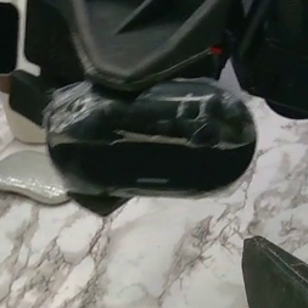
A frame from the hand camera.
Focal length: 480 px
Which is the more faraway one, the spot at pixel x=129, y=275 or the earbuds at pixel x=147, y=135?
The spot at pixel x=129, y=275 is more distant.
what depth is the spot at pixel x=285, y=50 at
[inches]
11.1in, roughly.
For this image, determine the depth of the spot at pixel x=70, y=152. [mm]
It's 142mm away.
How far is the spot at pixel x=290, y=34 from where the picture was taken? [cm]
Around 28.0cm.
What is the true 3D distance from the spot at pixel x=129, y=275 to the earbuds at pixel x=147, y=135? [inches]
It's about 14.6in.
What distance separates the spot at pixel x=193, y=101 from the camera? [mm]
It's roughly 143mm from the lens.
